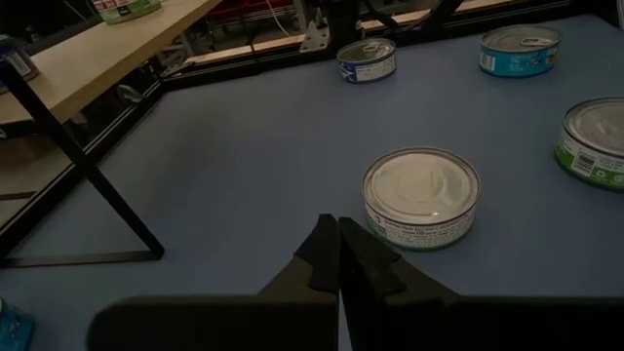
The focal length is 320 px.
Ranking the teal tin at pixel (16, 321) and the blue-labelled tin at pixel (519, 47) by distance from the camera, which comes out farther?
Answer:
The blue-labelled tin
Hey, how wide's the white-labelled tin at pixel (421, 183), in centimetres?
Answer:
7.8 centimetres
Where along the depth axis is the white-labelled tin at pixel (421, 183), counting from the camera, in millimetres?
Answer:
237 millimetres
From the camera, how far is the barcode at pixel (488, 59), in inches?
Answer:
15.3 inches
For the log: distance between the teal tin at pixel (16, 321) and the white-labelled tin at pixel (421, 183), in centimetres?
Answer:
32.9 centimetres
